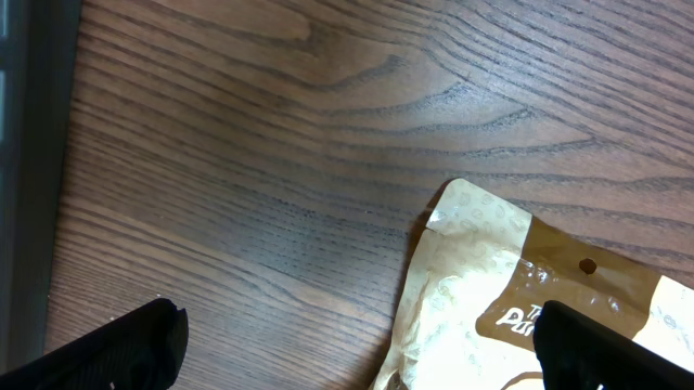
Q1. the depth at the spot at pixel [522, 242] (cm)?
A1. Roughly 16.0 cm.

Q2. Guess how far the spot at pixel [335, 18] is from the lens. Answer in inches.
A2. Roughly 5.7 in.

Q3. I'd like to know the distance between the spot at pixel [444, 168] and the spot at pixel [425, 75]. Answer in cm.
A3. Roughly 4.2 cm.

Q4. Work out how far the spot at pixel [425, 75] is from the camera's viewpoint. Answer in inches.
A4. Roughly 5.9 in.

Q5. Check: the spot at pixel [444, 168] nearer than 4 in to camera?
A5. No.

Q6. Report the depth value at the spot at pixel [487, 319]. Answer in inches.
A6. Roughly 6.4 in.

